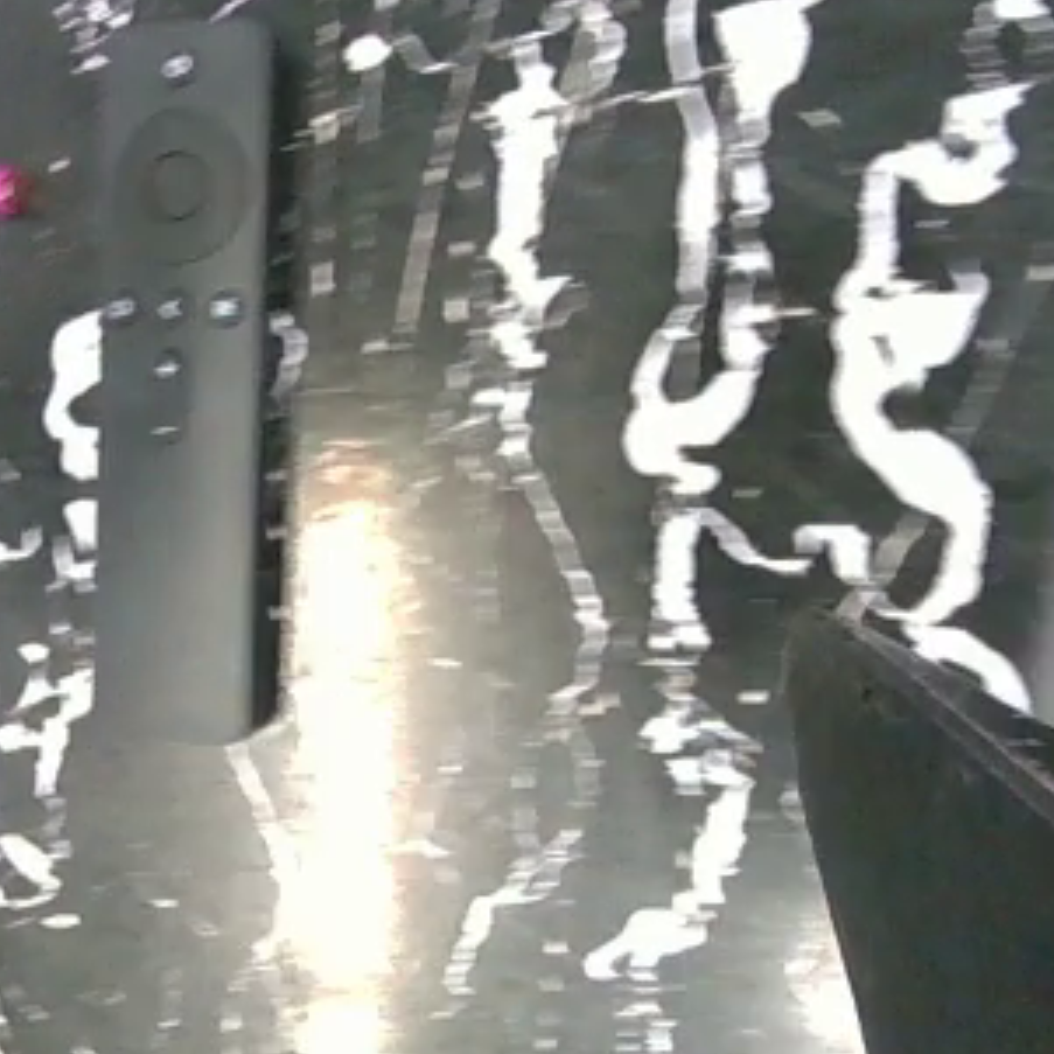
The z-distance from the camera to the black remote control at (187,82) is 0.285 meters.
